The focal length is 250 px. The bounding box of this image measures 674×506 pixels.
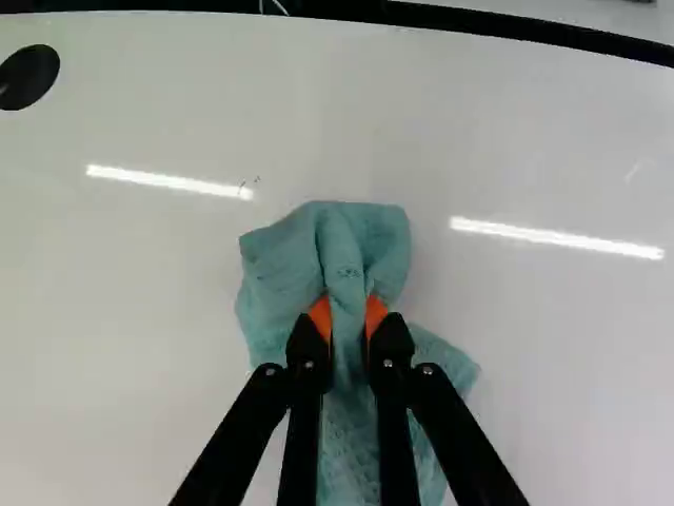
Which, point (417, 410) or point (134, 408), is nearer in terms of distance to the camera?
point (417, 410)

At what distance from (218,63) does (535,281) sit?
0.39m

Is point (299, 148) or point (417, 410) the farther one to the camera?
point (299, 148)

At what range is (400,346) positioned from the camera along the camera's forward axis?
0.12 m

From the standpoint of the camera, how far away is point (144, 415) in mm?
209

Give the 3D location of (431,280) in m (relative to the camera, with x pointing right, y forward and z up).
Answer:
(0.076, 0.226, -0.017)

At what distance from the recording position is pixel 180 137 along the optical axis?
9.88 inches

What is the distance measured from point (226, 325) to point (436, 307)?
0.19 metres

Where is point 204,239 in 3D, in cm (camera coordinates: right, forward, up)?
(-13.2, 23.4, 2.1)

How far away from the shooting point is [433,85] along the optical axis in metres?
0.26

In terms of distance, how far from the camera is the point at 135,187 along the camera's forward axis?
0.24 m

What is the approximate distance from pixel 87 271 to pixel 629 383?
49.9 centimetres

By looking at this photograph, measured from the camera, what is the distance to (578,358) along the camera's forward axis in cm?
21.4

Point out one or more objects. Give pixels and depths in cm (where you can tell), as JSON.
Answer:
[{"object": "counter", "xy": [126, 286], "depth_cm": 22.7}, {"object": "green towel", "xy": [276, 263]}]

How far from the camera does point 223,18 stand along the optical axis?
275mm

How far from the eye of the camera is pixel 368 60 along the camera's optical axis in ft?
0.87

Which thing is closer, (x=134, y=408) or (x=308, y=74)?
(x=134, y=408)

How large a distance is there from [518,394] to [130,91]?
48.0 centimetres
